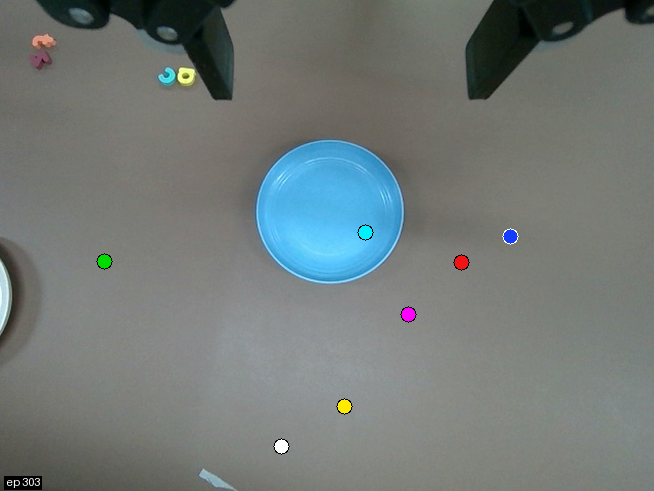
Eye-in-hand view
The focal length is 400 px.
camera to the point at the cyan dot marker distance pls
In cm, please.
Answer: 54.6
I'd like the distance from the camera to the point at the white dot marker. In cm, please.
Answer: 50.9
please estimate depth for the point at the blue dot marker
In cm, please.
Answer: 55.0
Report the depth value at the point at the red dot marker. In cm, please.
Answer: 54.5
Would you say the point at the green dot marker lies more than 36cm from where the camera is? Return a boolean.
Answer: True
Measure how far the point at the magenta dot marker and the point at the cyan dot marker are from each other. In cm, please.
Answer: 12.5
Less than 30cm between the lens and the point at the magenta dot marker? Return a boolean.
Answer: False
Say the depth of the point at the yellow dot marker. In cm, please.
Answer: 51.6
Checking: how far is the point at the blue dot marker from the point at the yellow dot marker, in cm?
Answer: 32.4
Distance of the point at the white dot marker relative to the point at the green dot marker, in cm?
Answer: 34.7
